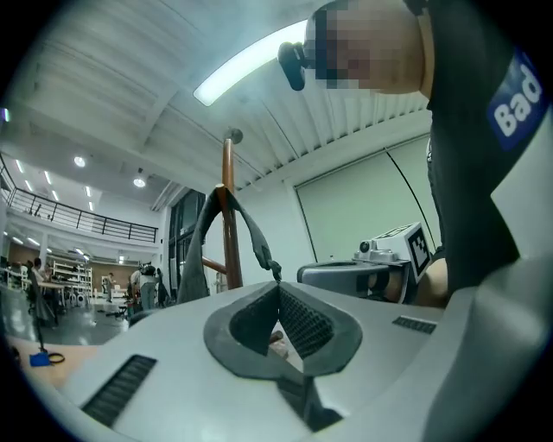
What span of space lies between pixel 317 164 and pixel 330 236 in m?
1.136

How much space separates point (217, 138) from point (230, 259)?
67.31 inches

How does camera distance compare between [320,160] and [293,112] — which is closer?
[293,112]

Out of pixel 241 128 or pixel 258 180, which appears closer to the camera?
pixel 241 128

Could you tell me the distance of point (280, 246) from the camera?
202.2cm

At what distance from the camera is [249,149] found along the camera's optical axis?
1.711m

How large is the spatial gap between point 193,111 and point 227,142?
1.284m

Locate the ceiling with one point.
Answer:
[130, 78]

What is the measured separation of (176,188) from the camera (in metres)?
3.976

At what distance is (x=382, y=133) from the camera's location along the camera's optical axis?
1.505 metres

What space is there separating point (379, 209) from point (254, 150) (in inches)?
79.17

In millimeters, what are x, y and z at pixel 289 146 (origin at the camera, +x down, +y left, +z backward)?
(-1079, -196, -1768)

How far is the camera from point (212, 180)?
196.5cm

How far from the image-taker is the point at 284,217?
2.102m

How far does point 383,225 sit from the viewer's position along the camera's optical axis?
60.95 inches

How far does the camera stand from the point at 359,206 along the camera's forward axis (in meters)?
1.755

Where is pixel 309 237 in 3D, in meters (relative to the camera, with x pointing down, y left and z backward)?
(0.288, -0.516, -1.983)

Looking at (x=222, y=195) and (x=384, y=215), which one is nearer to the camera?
(x=222, y=195)
